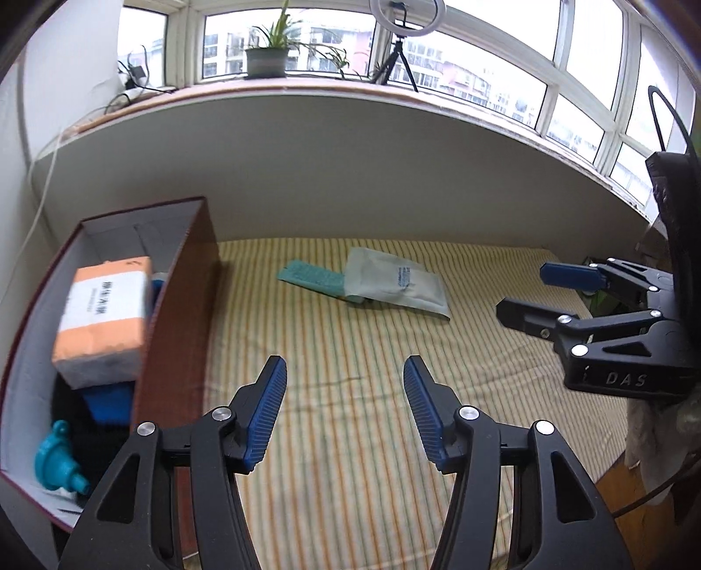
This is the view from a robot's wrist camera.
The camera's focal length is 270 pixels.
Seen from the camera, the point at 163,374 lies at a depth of 133 millimetres.
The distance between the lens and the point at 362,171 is 294 millimetres.
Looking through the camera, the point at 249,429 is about 69 millimetres away.
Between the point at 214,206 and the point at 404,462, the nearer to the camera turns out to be the point at 404,462.
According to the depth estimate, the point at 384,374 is 233 millimetres from the camera.
